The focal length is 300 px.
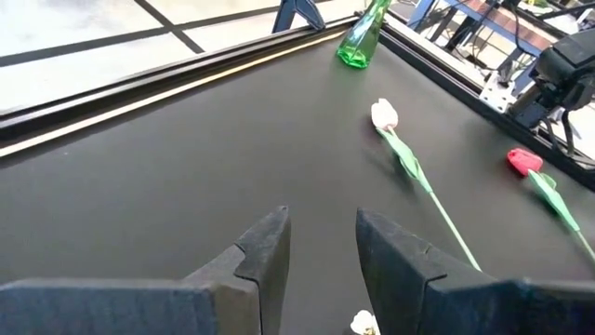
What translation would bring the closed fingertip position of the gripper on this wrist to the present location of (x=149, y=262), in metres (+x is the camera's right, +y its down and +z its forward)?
(-0.121, 0.049, 0.111)

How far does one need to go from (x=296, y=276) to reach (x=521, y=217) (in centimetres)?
32.9

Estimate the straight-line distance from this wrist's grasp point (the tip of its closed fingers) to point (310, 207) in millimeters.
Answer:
189

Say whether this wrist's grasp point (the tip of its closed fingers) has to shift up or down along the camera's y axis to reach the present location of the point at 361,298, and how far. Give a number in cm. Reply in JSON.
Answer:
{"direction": "down", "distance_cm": 9.0}

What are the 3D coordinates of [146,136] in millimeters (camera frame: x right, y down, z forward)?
(-147, -33, 289)

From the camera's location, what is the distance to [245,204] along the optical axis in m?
0.277

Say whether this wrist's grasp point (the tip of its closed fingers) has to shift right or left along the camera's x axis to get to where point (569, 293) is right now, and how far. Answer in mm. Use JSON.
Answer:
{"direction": "right", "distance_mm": 22}

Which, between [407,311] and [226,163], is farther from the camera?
[226,163]

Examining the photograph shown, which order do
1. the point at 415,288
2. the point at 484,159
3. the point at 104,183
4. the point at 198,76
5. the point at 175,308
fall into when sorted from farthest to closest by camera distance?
1. the point at 484,159
2. the point at 198,76
3. the point at 104,183
4. the point at 415,288
5. the point at 175,308

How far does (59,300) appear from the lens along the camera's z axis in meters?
0.034

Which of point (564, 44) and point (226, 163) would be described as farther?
point (564, 44)

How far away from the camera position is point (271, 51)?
0.445 m

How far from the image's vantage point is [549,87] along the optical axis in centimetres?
47.8

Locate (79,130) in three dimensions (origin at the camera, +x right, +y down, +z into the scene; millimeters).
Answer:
(-199, -36, 269)

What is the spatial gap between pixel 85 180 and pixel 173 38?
1.904 meters

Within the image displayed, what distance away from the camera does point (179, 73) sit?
34.0 centimetres

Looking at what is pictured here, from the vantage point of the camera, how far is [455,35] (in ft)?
7.803

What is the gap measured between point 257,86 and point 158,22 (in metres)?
1.930

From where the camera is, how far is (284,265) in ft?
0.288

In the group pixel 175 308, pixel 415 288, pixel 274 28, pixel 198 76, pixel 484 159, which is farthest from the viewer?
pixel 274 28

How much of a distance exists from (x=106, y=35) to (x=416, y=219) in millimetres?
1979

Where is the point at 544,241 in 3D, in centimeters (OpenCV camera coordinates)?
(31.0, 9.0, 37.7)

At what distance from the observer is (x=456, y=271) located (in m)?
0.062

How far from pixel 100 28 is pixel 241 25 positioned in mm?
909

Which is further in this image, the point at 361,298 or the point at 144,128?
the point at 144,128

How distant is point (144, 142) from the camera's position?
28.4 centimetres

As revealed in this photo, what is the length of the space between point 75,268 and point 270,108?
248 millimetres
